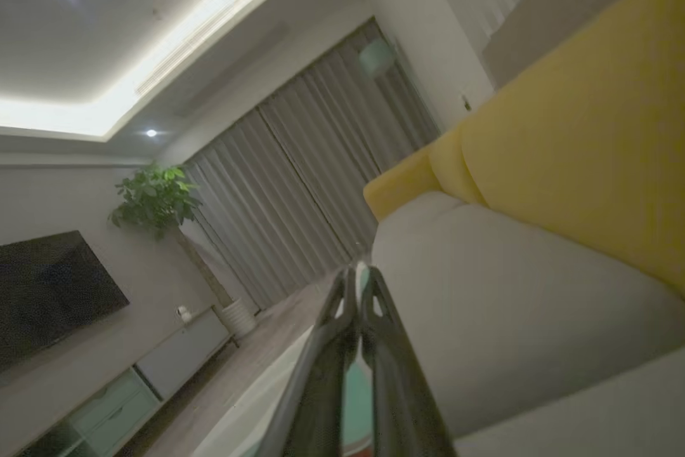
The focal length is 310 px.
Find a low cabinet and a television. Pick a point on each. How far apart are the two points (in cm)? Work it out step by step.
Low cabinet: pixel (177, 355), depth ≈ 233.4 cm
Television: pixel (26, 298), depth ≈ 183.9 cm
Gap across the image ≈ 83.7 cm
Depth gap = 233.4 − 183.9 = 49.5 cm
Total distance = √(gap across the image² + depth gap²) = √(83.7² + 49.5²) = 97.2 cm
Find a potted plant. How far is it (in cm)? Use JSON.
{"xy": [153, 196], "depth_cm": 286.9}
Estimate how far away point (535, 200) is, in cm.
77.5
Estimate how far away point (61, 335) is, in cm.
190.5
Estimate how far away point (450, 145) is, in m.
1.50
